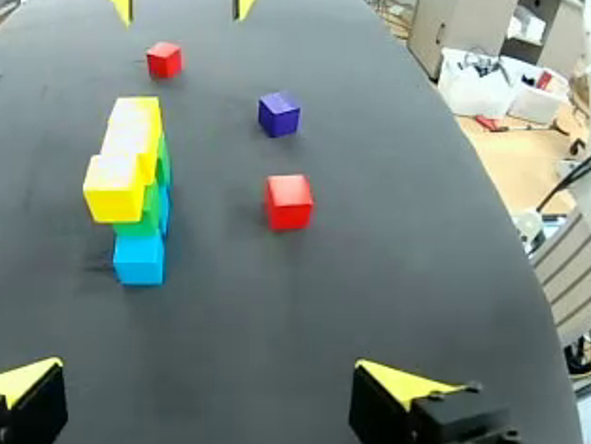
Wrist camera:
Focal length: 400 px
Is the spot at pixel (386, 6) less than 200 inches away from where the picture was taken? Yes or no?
Yes
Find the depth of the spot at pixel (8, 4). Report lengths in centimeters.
223.6
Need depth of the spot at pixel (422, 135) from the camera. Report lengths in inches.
16.7
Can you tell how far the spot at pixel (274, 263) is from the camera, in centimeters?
29.8
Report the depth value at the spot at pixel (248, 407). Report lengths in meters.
0.230
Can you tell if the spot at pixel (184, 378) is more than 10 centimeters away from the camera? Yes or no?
Yes
